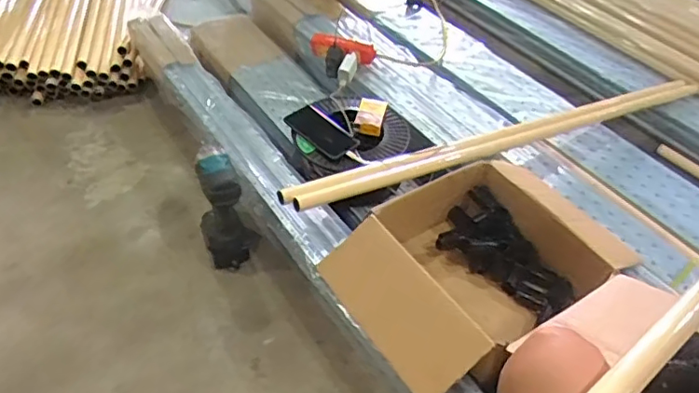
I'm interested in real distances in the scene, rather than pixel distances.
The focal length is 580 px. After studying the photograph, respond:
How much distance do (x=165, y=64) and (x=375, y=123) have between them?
0.544 metres

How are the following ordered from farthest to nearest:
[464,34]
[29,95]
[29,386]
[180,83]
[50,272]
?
[464,34]
[29,95]
[180,83]
[50,272]
[29,386]

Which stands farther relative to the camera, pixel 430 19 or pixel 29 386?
pixel 430 19

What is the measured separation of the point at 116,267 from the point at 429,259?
2.006 ft

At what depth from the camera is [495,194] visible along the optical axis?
3.594 ft

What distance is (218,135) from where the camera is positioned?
1204 mm

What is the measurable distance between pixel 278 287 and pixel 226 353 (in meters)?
0.155

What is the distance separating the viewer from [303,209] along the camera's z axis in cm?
100.3

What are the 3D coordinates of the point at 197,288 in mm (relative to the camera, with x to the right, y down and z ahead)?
(-299, 180, 1135)

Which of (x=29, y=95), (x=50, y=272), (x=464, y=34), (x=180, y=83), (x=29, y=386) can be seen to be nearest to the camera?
(x=29, y=386)

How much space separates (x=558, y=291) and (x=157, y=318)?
0.729 meters

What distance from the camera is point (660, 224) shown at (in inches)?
47.55

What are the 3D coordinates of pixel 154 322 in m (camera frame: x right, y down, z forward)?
(-0.361, 0.234, 1.070)

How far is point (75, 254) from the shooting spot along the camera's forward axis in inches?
45.99

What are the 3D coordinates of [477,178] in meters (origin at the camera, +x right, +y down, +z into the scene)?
(0.240, -0.034, 1.086)

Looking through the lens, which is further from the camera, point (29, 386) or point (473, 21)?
point (473, 21)

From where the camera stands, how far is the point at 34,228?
122.0 cm

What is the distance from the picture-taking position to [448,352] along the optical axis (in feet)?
2.879

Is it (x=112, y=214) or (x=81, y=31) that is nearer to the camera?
(x=112, y=214)

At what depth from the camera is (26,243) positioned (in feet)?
3.899

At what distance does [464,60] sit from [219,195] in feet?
2.680

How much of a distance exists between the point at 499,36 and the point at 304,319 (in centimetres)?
103.6

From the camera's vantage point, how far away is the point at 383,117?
3.914 ft
